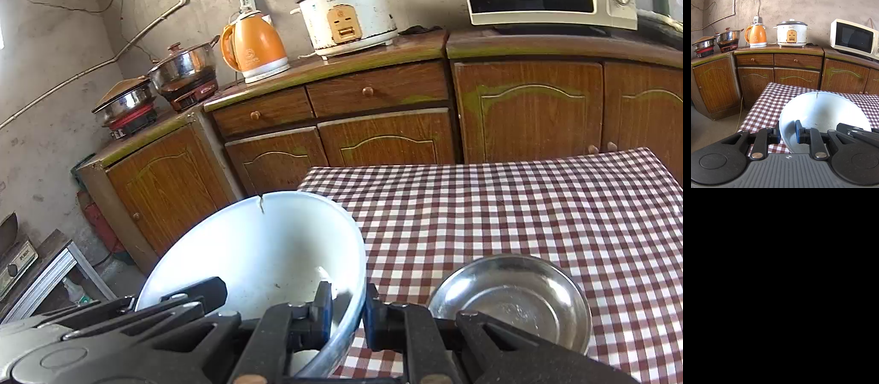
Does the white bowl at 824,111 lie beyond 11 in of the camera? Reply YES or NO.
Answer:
NO
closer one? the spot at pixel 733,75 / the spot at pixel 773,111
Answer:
The spot at pixel 773,111
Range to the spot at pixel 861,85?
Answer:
Approx. 27.2 in
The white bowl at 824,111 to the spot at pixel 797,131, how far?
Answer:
Approx. 3.3 in
